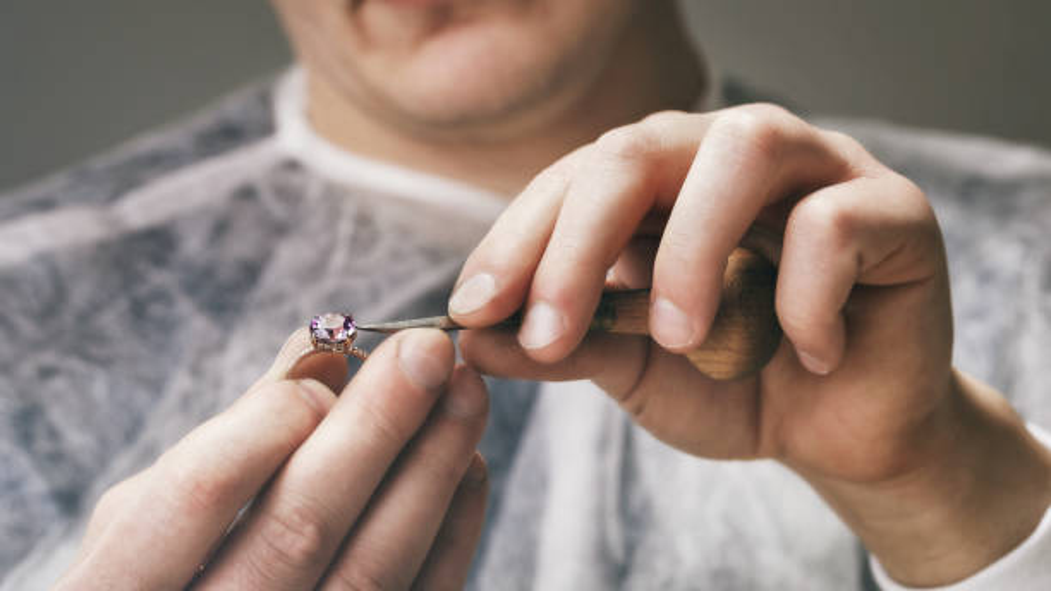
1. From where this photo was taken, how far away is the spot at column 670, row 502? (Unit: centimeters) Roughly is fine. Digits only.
43
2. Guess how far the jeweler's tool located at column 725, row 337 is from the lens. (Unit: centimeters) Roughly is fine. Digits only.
31
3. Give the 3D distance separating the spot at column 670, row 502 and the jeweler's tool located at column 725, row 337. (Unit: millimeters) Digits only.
135
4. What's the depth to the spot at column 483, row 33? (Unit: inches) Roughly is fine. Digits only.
17
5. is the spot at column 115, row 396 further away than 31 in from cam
no
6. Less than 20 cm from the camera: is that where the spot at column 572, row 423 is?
no
